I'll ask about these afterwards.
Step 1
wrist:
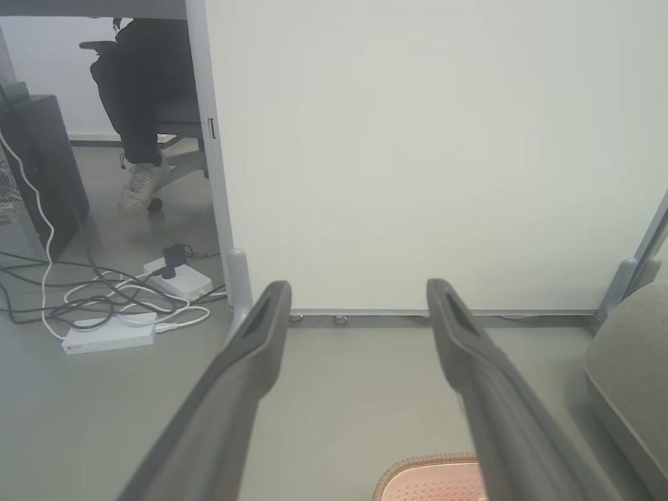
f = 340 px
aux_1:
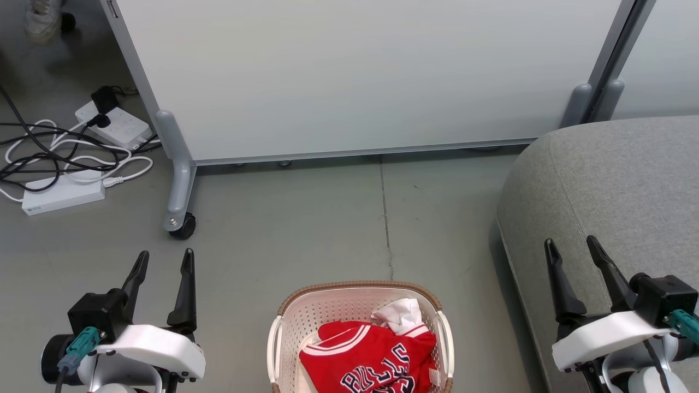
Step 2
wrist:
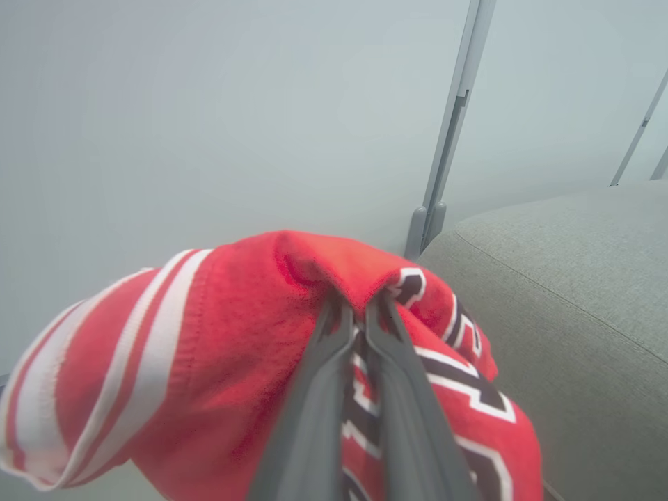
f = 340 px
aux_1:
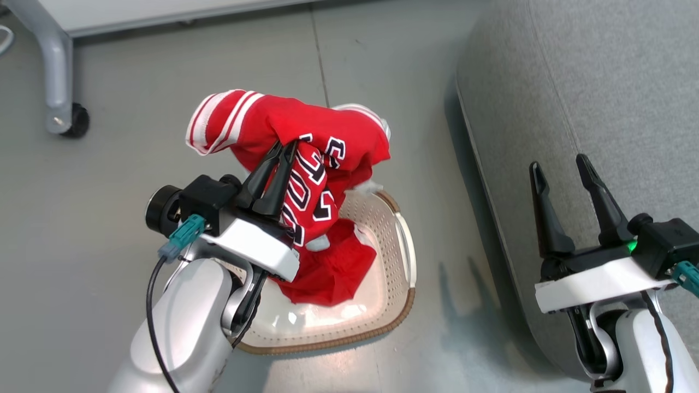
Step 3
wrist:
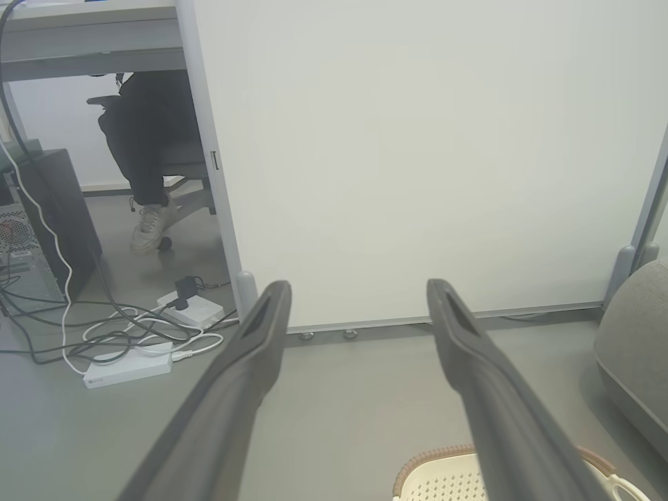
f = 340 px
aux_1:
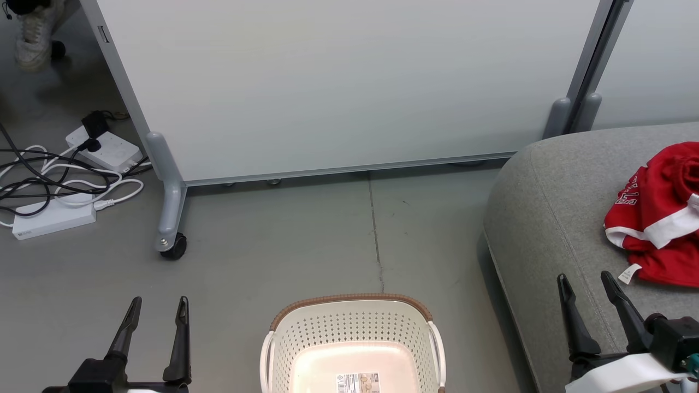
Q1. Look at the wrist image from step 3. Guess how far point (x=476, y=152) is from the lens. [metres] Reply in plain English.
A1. From the lens, point (x=476, y=152) is about 0.68 meters away.

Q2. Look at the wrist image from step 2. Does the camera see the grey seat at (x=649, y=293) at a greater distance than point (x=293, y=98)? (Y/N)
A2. N

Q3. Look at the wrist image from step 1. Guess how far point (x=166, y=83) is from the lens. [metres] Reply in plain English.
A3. The range from the camera to point (x=166, y=83) is 1.27 meters.

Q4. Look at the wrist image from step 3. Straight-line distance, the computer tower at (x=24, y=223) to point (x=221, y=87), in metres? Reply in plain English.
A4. A straight line from the computer tower at (x=24, y=223) to point (x=221, y=87) would be 0.86 meters long.

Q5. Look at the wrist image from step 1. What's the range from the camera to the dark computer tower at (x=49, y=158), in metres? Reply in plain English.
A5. From the lens, the dark computer tower at (x=49, y=158) is about 1.23 meters away.

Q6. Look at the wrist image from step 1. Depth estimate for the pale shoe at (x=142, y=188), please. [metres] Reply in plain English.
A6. Seen from the camera, the pale shoe at (x=142, y=188) lies at a depth of 1.40 meters.

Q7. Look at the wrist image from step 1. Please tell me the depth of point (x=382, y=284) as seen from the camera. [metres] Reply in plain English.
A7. The range from the camera to point (x=382, y=284) is 0.80 meters.

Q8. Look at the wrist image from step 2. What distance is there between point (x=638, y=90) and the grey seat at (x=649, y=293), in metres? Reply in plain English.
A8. The 3D distance between point (x=638, y=90) and the grey seat at (x=649, y=293) comes to 1.12 meters.

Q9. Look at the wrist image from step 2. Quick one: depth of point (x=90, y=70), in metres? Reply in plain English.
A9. The distance from the camera to point (x=90, y=70) is 0.41 meters.

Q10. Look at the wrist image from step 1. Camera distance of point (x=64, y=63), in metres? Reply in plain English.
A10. The camera is separated from point (x=64, y=63) by 2.37 meters.

